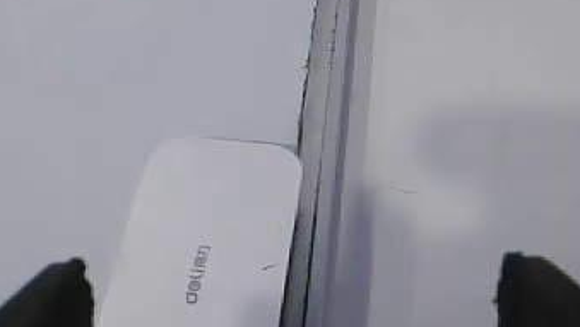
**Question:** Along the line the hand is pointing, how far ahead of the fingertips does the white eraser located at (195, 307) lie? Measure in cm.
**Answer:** Around 13.6 centimeters.

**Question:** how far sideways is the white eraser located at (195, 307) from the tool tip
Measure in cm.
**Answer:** 3.0 centimeters left.

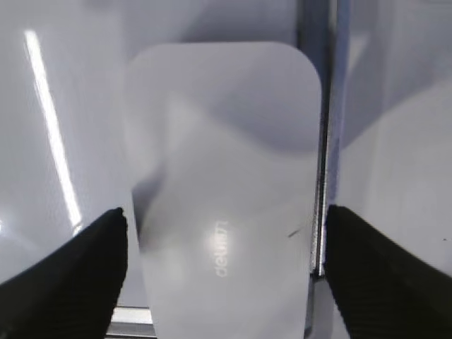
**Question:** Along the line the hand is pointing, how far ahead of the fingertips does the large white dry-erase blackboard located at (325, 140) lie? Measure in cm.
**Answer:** Around 2.1 centimeters.

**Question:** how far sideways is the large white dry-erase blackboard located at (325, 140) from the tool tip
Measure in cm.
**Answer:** 3.9 centimeters right.

